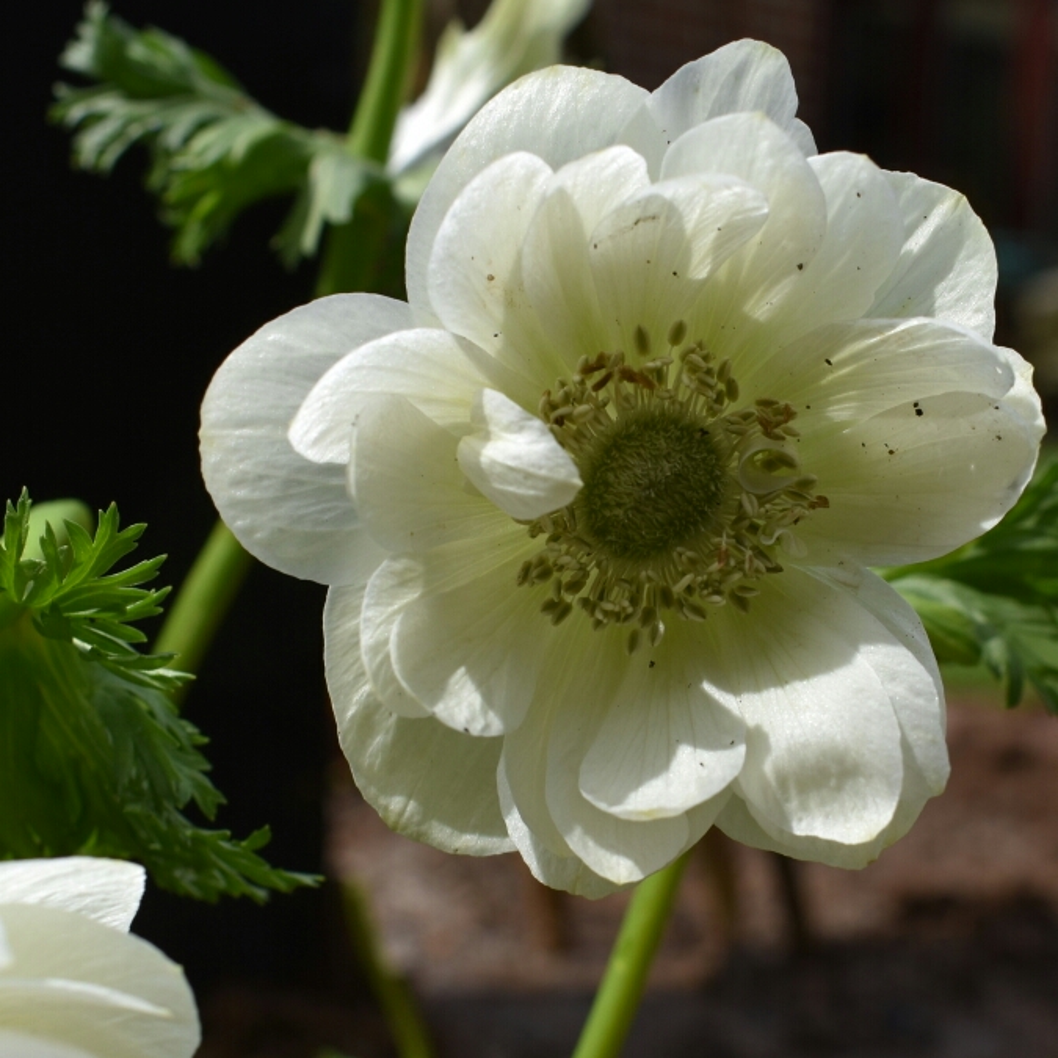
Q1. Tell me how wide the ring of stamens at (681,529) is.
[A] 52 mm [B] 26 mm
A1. B

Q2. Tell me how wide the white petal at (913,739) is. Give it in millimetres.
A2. 20 mm

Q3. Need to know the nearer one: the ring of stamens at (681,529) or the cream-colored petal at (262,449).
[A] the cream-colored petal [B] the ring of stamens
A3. A

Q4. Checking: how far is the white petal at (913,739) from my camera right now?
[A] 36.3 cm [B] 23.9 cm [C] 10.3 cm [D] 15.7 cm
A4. D

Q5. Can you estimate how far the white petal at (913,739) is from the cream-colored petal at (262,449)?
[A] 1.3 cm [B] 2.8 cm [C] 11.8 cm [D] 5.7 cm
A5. D

